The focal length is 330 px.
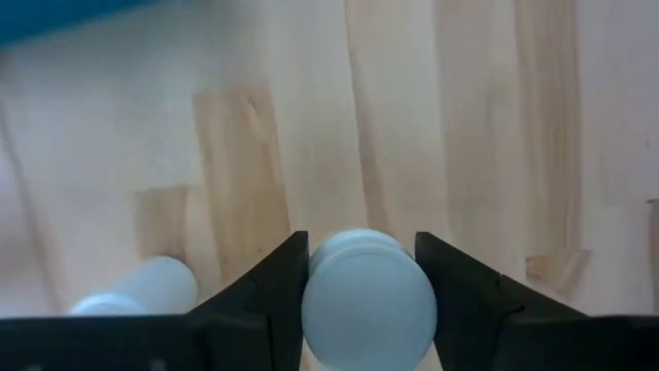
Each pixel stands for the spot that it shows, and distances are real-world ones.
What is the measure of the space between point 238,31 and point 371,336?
0.163 meters

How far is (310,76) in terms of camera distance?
18.1 centimetres

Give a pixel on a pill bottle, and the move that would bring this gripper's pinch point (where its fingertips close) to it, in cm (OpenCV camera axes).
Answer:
(367, 299), offset (-0.1, 0.9, -2.6)

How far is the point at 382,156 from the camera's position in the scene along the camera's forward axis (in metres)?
0.189

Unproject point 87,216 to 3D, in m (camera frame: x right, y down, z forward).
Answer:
(-0.138, 0.016, 0.186)

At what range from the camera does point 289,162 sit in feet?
0.613

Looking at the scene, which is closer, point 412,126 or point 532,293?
point 532,293

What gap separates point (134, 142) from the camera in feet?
0.596

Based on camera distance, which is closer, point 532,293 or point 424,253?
point 532,293

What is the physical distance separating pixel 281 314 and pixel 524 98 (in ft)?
0.608

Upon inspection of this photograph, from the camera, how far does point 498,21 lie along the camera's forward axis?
182 mm

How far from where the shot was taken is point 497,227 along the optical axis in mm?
198

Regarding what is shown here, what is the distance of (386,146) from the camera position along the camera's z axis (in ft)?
0.618

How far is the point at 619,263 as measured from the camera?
0.205m

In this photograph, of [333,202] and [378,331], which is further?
[333,202]

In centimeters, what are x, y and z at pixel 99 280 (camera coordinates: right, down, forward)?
(-13.5, 5.3, 19.1)

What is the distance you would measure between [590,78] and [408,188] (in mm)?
121

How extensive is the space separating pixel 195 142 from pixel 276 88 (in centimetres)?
5.4
